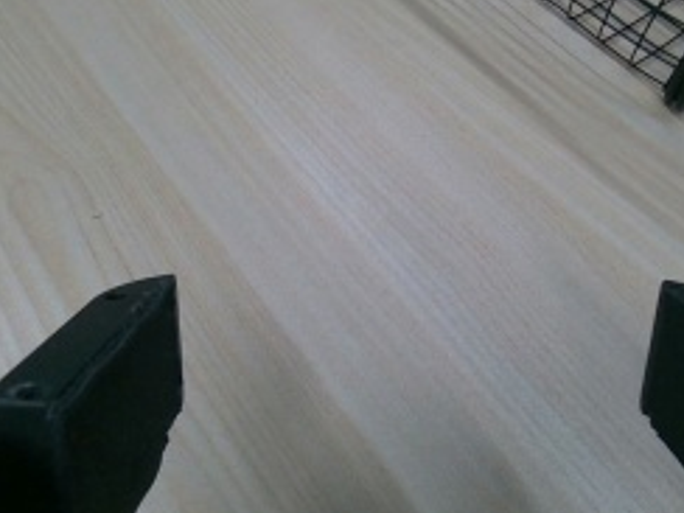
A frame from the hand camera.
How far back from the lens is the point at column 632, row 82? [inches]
7.4 in
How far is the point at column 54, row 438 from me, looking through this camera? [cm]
6.2 cm
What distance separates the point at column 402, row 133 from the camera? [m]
0.179 m
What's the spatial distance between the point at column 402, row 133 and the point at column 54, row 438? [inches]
5.4 in
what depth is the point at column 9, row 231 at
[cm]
16.5 cm
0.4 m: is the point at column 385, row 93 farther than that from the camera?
No
